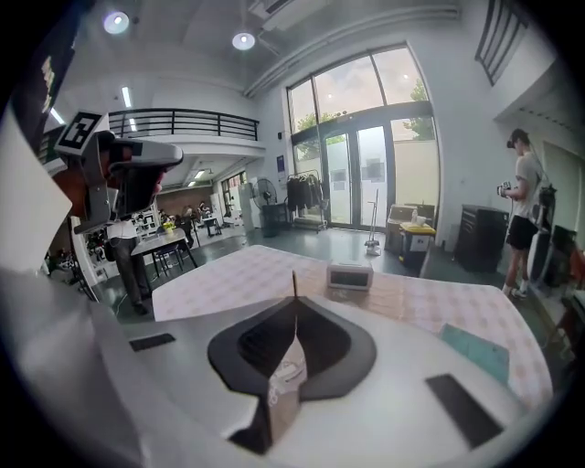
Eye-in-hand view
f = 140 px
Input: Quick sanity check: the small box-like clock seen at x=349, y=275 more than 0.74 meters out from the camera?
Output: no
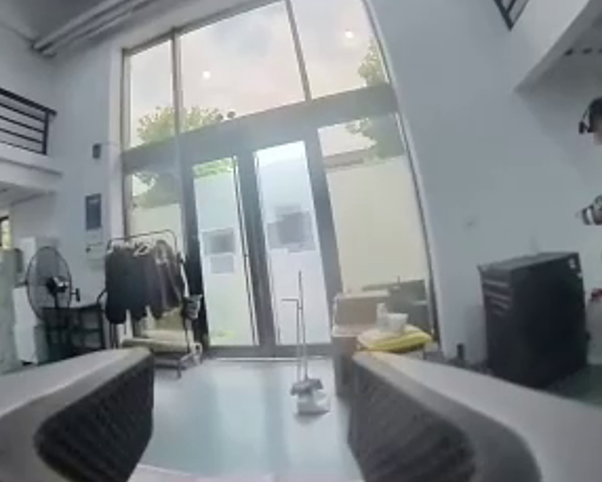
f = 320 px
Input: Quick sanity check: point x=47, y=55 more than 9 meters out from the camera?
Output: no
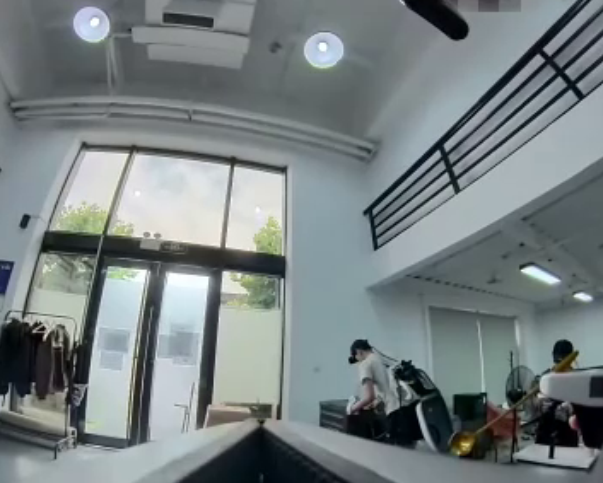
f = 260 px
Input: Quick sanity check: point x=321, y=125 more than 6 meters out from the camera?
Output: no
